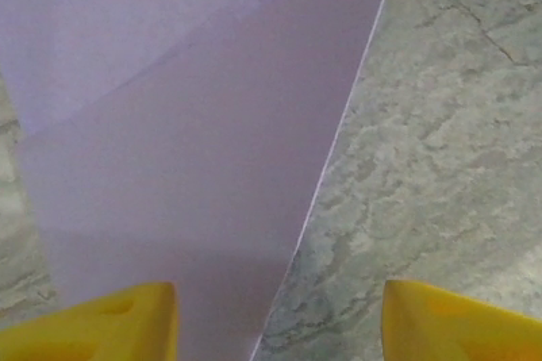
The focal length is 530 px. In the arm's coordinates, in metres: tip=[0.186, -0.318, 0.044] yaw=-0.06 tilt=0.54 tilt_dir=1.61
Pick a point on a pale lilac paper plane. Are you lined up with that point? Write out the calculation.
Pale lilac paper plane: pixel (177, 0)
Spot straight below the gripper: (284, 278)
Error right in the picture: about -0.023 m
Error up in the picture: about 0.062 m
Picture right, in the arm's axes = (cos(yaw), sin(yaw)) = (cos(-0.06), sin(-0.06)) = (0.998, -0.060)
Picture up, in the arm's axes = (-sin(yaw), cos(yaw)) = (0.060, 0.998)
Move = error right * picture right + error up * picture up = -0.023 * (0.998, -0.060) + 0.062 * (0.060, 0.998) = (-0.019, 0.063) m
Goal = tip + move = (0.186, -0.318) + (-0.019, 0.063) = (0.167, -0.255) m
Distance to move = sqrt((-0.019)^2 + 0.063^2) = 0.066 m
Lined up (within 0.02 m)? 0.066 >= 0.02, so no
